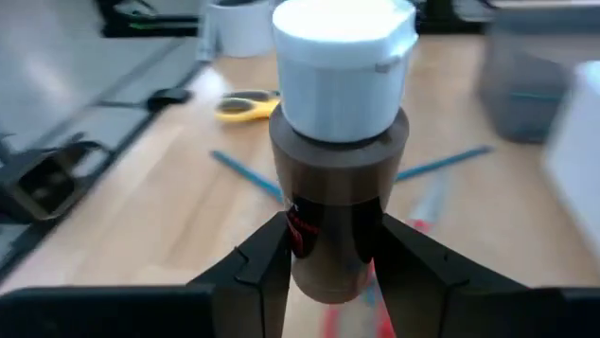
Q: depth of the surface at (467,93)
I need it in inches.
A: 14 inches
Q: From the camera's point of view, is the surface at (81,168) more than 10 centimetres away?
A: Yes
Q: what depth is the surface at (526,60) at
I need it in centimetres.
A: 25 centimetres
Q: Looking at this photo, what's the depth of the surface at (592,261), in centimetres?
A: 20 centimetres
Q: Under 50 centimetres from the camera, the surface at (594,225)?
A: Yes
